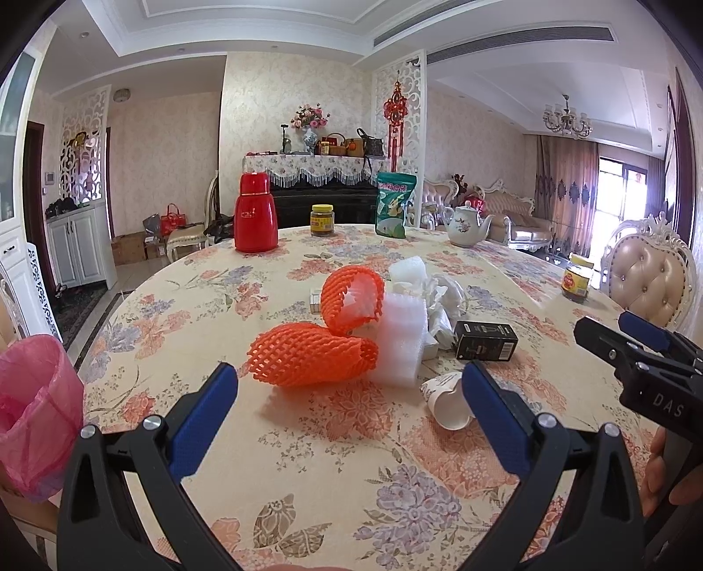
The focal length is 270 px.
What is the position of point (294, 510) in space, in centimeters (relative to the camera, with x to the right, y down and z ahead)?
(-4.2, 16.5, 14.9)

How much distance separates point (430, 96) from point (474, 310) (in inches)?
158.55

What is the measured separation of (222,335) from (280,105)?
292.7 cm

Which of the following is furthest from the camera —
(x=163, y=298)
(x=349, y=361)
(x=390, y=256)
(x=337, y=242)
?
(x=337, y=242)

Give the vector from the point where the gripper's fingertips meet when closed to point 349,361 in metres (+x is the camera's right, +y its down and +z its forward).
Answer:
(-0.001, 0.031, 0.113)

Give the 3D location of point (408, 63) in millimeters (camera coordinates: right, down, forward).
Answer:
(622, -2417, 2105)

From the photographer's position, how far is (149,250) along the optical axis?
10.203ft

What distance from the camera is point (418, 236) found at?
3.416 feet

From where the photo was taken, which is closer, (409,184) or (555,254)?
(409,184)

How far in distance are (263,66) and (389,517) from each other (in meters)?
3.378

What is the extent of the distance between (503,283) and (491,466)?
20.77 inches

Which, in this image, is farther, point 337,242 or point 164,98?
point 164,98

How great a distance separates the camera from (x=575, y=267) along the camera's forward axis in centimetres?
51.0

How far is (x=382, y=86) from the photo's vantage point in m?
2.540

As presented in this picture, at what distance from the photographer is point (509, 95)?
271.9 centimetres

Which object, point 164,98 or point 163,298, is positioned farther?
point 164,98

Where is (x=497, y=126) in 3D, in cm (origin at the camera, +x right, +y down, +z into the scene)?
(271.5, -302.6, 381.5)

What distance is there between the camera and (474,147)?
12.307 ft

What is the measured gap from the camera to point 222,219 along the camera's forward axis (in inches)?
93.56

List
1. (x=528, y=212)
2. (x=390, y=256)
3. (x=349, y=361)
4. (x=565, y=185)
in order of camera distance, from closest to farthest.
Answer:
1. (x=349, y=361)
2. (x=390, y=256)
3. (x=565, y=185)
4. (x=528, y=212)

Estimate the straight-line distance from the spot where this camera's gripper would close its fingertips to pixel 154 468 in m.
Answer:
0.101

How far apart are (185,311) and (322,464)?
1.199 ft

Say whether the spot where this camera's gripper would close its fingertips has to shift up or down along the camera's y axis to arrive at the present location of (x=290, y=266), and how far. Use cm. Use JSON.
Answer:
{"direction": "up", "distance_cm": 9.1}

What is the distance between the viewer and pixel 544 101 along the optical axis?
2.465 metres

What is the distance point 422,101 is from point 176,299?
2727 mm

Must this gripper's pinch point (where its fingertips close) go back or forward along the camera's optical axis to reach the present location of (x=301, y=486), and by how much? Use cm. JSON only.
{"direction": "forward", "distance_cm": 4.0}

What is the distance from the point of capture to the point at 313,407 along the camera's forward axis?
0.255 metres
